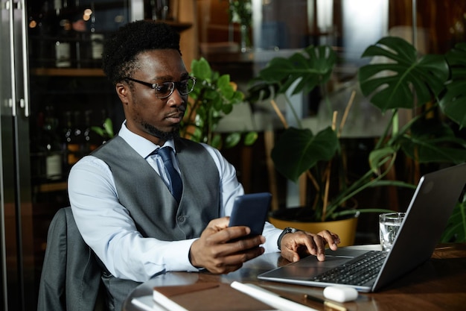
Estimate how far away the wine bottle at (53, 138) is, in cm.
337.3
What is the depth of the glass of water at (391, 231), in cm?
159.1
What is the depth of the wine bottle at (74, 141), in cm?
349.4
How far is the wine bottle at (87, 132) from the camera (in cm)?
356.1
